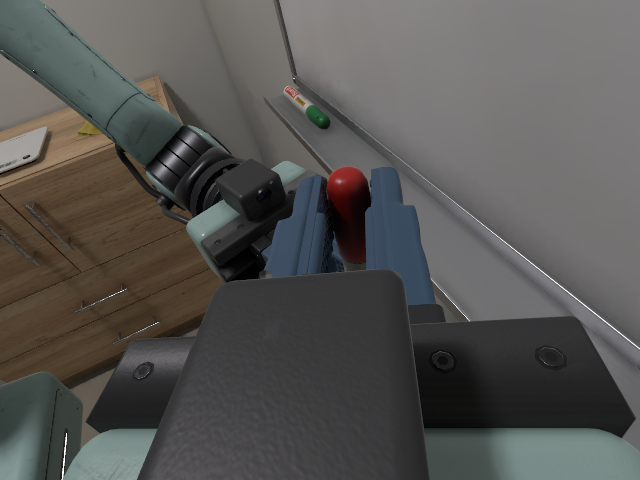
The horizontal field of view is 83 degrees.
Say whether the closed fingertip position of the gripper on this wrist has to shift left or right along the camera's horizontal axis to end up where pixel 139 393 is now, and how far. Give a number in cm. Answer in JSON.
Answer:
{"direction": "left", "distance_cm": 5.0}

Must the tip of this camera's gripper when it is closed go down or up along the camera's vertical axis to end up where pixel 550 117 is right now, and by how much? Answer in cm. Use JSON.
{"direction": "up", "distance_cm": 4.5}

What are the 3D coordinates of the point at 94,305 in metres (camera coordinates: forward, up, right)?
(1.134, -0.205, -0.707)

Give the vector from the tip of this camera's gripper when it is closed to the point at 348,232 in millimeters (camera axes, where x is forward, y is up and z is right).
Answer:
(-5, -14, -2)

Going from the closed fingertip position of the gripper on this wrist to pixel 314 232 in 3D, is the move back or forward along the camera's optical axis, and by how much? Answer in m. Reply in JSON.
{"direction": "back", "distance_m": 0.036}

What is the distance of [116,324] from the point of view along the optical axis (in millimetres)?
1270

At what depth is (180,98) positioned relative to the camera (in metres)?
1.350

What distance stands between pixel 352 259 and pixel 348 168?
4.3cm

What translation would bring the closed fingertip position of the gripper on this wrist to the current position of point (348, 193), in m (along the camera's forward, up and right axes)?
(-0.018, 0.000, -0.003)

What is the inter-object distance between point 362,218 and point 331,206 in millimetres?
14

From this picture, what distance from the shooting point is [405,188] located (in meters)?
0.338

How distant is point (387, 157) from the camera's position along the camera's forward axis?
372mm

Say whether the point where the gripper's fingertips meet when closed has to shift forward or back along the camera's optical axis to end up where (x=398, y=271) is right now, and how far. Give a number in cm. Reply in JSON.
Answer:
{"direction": "back", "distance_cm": 5.9}

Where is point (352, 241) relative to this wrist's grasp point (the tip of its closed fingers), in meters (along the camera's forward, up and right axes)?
(-0.002, -0.018, 0.000)

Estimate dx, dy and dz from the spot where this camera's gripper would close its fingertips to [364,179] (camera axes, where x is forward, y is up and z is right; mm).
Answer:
(-15, 6, 4)

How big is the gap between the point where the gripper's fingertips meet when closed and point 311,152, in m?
0.267

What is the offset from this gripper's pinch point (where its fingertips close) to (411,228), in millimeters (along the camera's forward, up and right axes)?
(-46, -14, 15)

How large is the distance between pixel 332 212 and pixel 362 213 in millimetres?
13

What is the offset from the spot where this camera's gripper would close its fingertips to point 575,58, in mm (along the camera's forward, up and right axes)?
(3, 63, 99)

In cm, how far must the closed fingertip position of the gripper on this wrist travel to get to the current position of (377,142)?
24.3
